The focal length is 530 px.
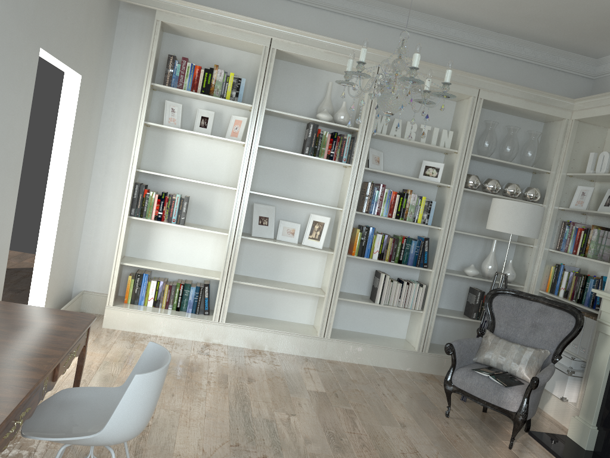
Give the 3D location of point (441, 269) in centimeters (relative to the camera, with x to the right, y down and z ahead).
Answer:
(128, 38, 497)

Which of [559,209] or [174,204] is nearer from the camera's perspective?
[174,204]

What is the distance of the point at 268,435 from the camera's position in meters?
3.20

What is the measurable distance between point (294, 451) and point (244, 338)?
176 centimetres

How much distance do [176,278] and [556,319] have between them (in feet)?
10.7

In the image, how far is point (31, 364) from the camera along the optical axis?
199 centimetres

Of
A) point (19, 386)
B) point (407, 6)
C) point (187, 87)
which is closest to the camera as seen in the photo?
point (19, 386)

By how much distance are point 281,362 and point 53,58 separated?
114 inches

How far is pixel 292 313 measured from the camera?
519 cm

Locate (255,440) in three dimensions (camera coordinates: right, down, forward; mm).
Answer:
(-290, 1245, 3115)

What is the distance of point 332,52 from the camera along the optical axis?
15.0 feet

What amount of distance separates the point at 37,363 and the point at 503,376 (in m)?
3.16

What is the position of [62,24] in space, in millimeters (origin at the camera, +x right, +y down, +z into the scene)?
(-1514, -1279, 3303)

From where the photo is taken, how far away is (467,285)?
5.44m

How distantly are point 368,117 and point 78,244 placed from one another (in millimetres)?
2835

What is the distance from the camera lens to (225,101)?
459 centimetres

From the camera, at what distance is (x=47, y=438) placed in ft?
6.29

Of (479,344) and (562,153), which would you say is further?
(562,153)

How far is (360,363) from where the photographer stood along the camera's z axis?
4.94m

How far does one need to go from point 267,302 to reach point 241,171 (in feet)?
4.39

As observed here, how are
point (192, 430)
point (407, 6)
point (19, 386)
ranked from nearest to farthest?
point (19, 386) → point (192, 430) → point (407, 6)

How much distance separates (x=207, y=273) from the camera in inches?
190
